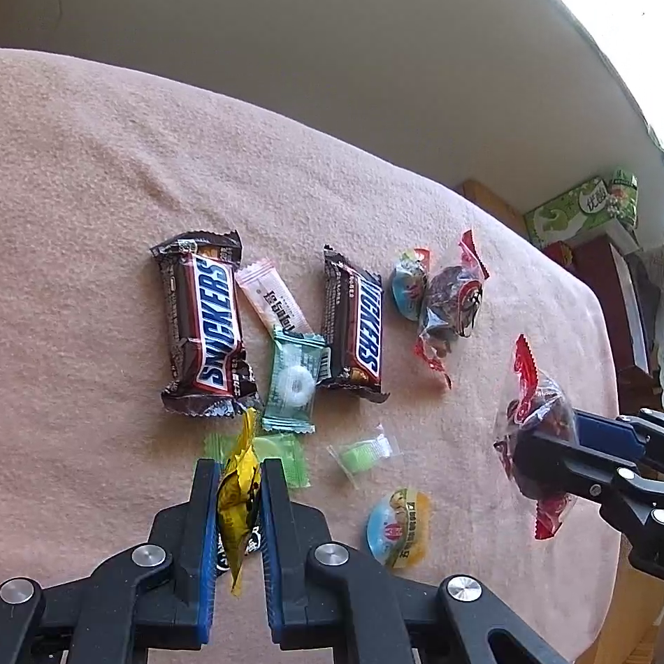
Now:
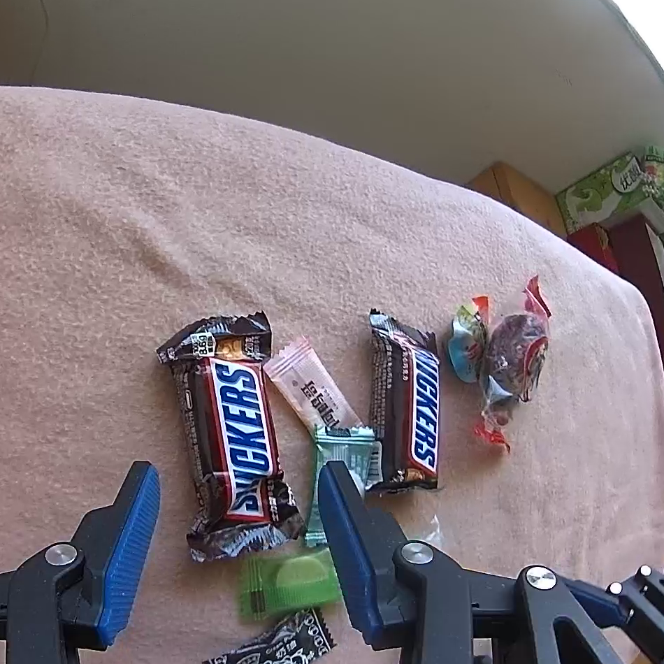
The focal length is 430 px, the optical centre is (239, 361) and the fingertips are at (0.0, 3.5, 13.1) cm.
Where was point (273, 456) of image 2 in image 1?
[238, 335]
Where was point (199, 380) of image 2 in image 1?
[182, 270]
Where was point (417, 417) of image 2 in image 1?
[360, 327]
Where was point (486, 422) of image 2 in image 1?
[425, 346]
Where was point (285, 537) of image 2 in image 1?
[245, 410]
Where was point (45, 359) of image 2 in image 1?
[59, 249]
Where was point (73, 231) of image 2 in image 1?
[91, 161]
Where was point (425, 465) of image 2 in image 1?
[368, 369]
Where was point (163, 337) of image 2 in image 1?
[154, 243]
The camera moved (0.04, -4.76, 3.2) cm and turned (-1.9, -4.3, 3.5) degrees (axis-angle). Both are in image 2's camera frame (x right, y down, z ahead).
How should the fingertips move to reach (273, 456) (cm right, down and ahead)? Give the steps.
Same point in image 1: (238, 335)
Lens distortion: small
Without the rotation = (238, 335) rotated by (1.9, 4.3, -3.5) degrees = (268, 320)
Parallax in y = 320 - 456 = -136 px
Pixels from centre = 320 - 361 = -41 px
Depth = (focal length * move down - pixels from centre * move ahead) / parallax = (430 * (-4.76) - (-41) * 3.2) / (-136) = (-2046.8 - (-131.2)) / (-136) = -1915.6 / (-136) = 14.1 cm
Right of the camera = (x - centre x) * depth / focal length = (273 - 239) * 14.1 / 430 = 1.1 cm
Down from the camera = (y - centre y) * depth / focal length = (456 - 361) * 14.1 / 430 = 3.1 cm
From the fingertips = (right, down, depth) - fingertips = (1.1, 3.1, 14.1) - (0.0, 3.5, 13.1) = (1.1, -0.4, 1.0) cm
Between the fingers? maybe
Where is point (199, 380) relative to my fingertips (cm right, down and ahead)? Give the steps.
Same point in image 1: (182, 270)
Lens distortion: small
Without the rotation = (182, 270) rotated by (1.9, 4.3, -3.5) degrees = (208, 258)
Parallax in y = 258 - 380 = -122 px
Pixels from centre = 258 - 361 = -103 px
Depth = (focal length * move down - pixels from centre * move ahead) / parallax = (430 * (-4.76) - (-103) * 3.2) / (-122) = (-2046.8 - (-329.6)) / (-122) = -1717.2 / (-122) = 14.1 cm
Right of the camera = (x - centre x) * depth / focal length = (199 - 239) * 14.1 / 430 = -1.3 cm
Down from the camera = (y - centre y) * depth / focal length = (380 - 361) * 14.1 / 430 = 0.6 cm
From the fingertips = (right, down, depth) - fingertips = (-1.3, 0.6, 14.1) - (0.0, 3.5, 13.1) = (-1.3, -2.9, 1.0) cm
Between the fingers? no
